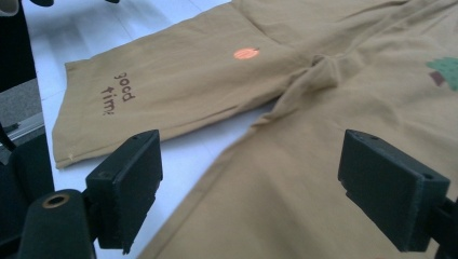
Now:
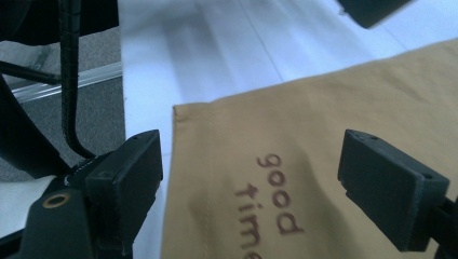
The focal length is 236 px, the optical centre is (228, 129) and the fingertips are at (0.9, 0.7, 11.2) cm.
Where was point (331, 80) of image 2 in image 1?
[157, 34]
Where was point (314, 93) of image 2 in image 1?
[148, 42]
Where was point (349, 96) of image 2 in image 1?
[165, 39]
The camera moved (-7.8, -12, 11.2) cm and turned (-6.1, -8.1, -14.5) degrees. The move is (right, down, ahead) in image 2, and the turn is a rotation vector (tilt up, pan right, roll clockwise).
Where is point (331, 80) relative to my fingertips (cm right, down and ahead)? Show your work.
In image 1: (157, 34)
Lens distortion: small
With the camera's turn undone = (157, 34) rotated by (6.1, 8.1, 14.5) degrees = (219, -5)
Parallax in x = 219 - 331 = -112 px
Pixels from centre = 219 - 228 = -9 px
Depth = (focal length × move right - pixels from centre × move ahead) / parallax = (236 × (-7.8) - (-9) × 11.2) / (-112) = (-1840.8 - (-100.8)) / (-112) = -1740 / (-112) = 15.5 cm
Right of the camera = (x - centre x) × depth / focal length = (331 - 228) × 15.5 / 236 = 6.8 cm
Down from the camera = (y - centre y) × depth / focal length = (80 - 129) × 15.5 / 236 = -3.2 cm
From the fingertips = (right, down, depth) - fingertips = (6.8, -3.2, 15.5) - (0.9, 0.7, 11.2) = (5.9, -3.9, 4.3) cm
Between the fingers? no
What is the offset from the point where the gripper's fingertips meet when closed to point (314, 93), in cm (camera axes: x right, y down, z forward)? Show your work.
In image 1: (148, 42)
Lens distortion: small
With the camera's turn undone = (148, 42) rotated by (6.1, 8.1, 14.5) degrees = (208, 2)
Parallax in x = 208 - 314 = -106 px
Pixels from centre = 208 - 228 = -20 px
Depth = (focal length × move right - pixels from centre × move ahead) / parallax = (236 × (-7.8) - (-20) × 11.2) / (-106) = (-1840.8 - (-224)) / (-106) = -1616.8 / (-106) = 15.3 cm
Right of the camera = (x - centre x) × depth / focal length = (314 - 228) × 15.3 / 236 = 5.6 cm
Down from the camera = (y - centre y) × depth / focal length = (93 - 129) × 15.3 / 236 = -2.3 cm
From the fingertips = (right, down, depth) - fingertips = (5.6, -2.3, 15.3) - (0.9, 0.7, 11.2) = (4.7, -3.0, 4.1) cm
Between the fingers? no
